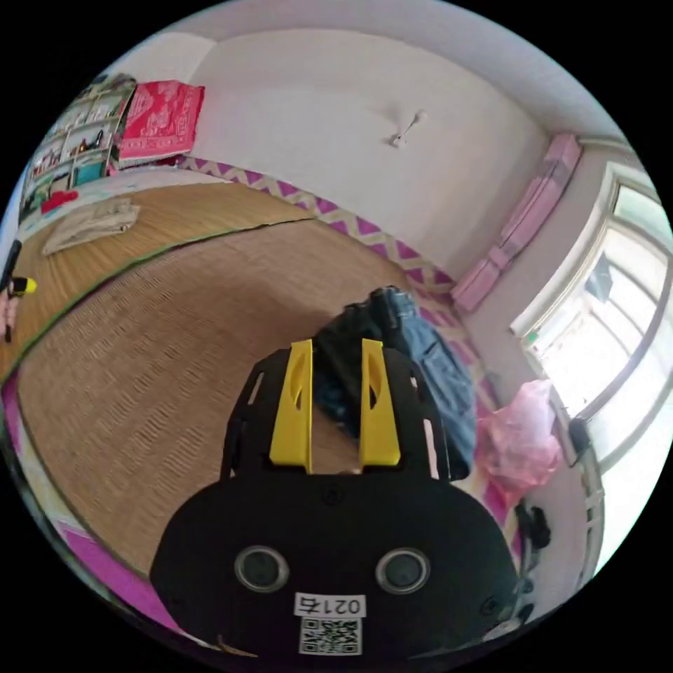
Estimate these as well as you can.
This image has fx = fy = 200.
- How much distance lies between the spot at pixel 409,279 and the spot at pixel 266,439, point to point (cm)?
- About 165.2 centimeters
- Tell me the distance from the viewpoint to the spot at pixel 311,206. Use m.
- About 1.471 meters
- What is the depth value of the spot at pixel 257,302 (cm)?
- About 55.4 centimeters
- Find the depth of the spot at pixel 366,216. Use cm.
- About 145.1 centimeters
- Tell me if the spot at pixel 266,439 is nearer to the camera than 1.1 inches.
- No
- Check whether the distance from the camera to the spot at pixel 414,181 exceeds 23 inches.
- Yes
